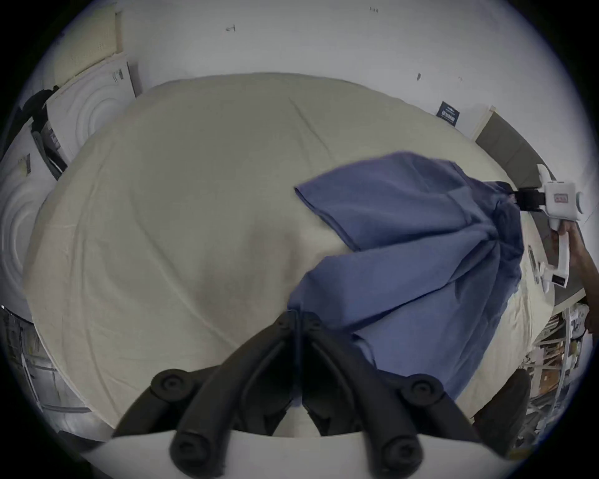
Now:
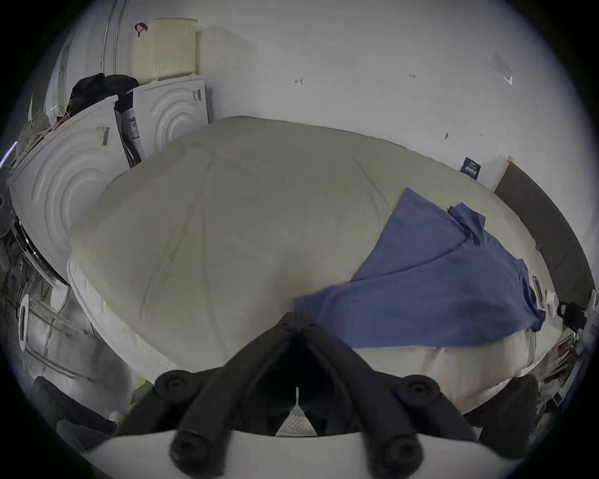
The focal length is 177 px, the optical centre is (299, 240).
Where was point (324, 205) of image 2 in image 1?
[214, 182]
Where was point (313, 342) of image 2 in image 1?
on the gripper
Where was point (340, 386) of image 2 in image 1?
on the gripper
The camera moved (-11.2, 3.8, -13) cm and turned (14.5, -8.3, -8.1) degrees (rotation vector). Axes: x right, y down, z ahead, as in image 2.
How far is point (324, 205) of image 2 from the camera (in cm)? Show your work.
Match in image 1: (214, 182)
Lens distortion: too large to triangulate
Estimated depth ≈ 33.6 cm
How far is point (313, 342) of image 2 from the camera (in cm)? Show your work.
Match in image 1: it moves with the camera, so can't triangulate
Estimated depth ≈ 7.7 cm
